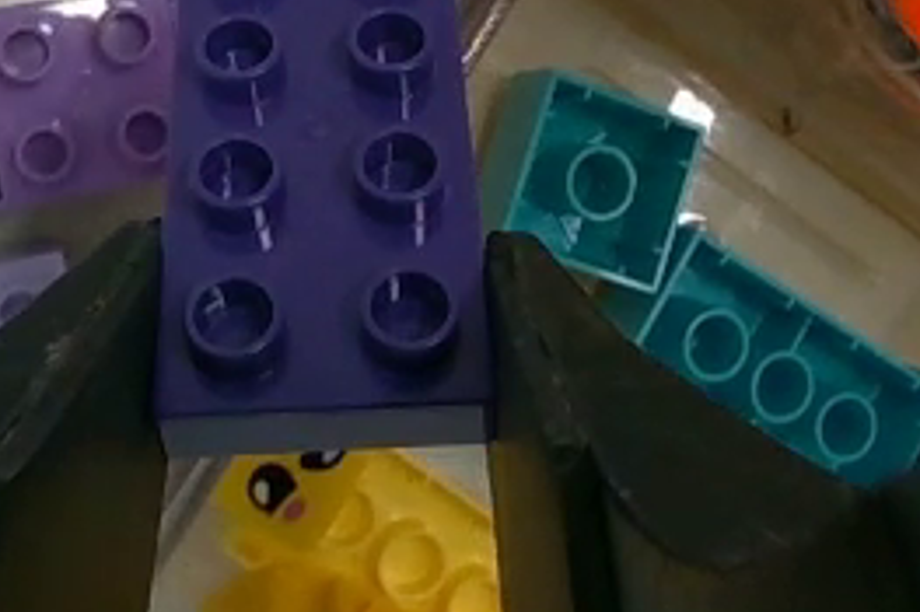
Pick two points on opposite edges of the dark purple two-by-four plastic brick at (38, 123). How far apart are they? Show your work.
Physical span: about 3.1 cm
Opposite edges: (18, 4), (52, 200)
Span in pixels = sqrt((52 - 18)^2 + (200 - 4)^2) = 199 px
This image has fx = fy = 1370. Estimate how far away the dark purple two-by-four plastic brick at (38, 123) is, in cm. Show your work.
Distance = focal length * physical span / span in pixels = 1370 * 3.1 / 199 = 21.3 cm
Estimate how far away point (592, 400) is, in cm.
9.5
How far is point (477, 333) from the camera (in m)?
0.13
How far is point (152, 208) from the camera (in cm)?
23.7
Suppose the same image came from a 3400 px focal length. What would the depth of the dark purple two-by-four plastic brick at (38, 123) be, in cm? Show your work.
Distance = focal length * physical span / span in pixels = 3400 * 3.1 / 199 = 53.0 cm
